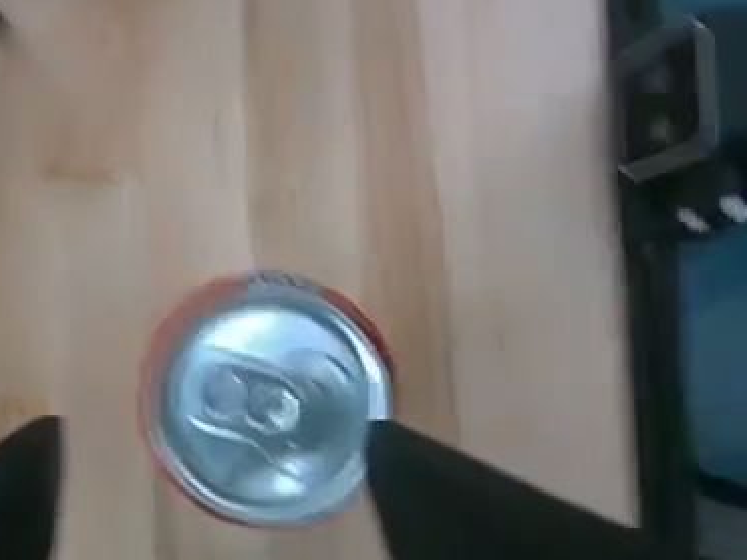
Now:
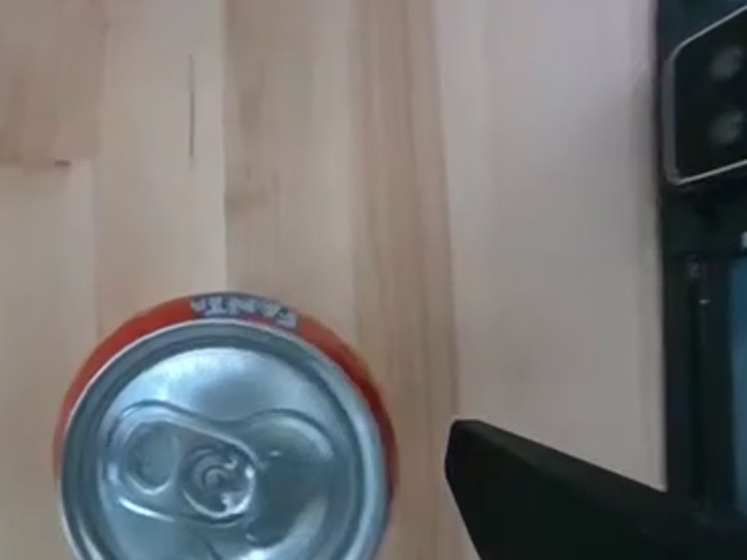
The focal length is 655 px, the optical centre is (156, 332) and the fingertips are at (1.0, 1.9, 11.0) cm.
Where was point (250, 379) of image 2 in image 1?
[289, 330]
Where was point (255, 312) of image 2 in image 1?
[287, 282]
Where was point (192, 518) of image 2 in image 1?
[252, 434]
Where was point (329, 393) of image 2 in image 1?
[347, 341]
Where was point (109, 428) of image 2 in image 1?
[188, 370]
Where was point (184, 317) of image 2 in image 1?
[235, 287]
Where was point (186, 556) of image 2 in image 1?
[248, 463]
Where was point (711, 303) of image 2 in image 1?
[662, 276]
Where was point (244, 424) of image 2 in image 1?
[286, 362]
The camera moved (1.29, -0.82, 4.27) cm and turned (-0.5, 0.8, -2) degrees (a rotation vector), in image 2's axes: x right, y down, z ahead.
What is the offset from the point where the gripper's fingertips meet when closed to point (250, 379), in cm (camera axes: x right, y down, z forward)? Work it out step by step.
Match in image 1: (289, 330)
Lens distortion: small
Corrected for the turn = (289, 330) rotated by (0.5, -0.8, 2) degrees = (280, 329)
Disparity in y = 329 - 379 = -50 px
Pixels from centre = 329 - 332 = -3 px
Depth = (focal length × move down - pixels from centre × move ahead) / disparity = (655 × (-0.82) - (-3) × 4.27) / (-50) = (-537.1 - (-12.81)) / (-50) = -524.29 / (-50) = 10.5 cm
Right of the camera = (x - centre x) × depth / focal length = (250 - 156) × 10.5 / 655 = 1.5 cm
Down from the camera = (y - centre y) × depth / focal length = (379 - 332) × 10.5 / 655 = 0.8 cm
Offset = (right, down, depth) - fingertips = (1.5, 0.8, 10.5) - (1.0, 1.9, 11.0) = (0.5, -1.1, -0.5) cm
Between the fingers? maybe
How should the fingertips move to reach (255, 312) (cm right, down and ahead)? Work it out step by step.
Match in image 1: (287, 282)
Lens distortion: small
Corrected for the turn = (287, 282) rotated by (0.5, -0.8, 2) degrees = (279, 281)
Disparity in y = 281 - 312 = -31 px
Pixels from centre = 281 - 332 = -51 px
Depth = (focal length × move down - pixels from centre × move ahead) / disparity = (655 × (-0.82) - (-51) × 4.27) / (-31) = (-537.1 - (-217.77)) / (-31) = -319.33 / (-31) = 10.3 cm
Right of the camera = (x - centre x) × depth / focal length = (255 - 156) × 10.3 / 655 = 1.6 cm
Down from the camera = (y - centre y) × depth / focal length = (312 - 332) × 10.3 / 655 = -0.3 cm
Offset = (right, down, depth) - fingertips = (1.6, -0.3, 10.3) - (1.0, 1.9, 11.0) = (0.6, -2.2, -0.7) cm
Between the fingers? no
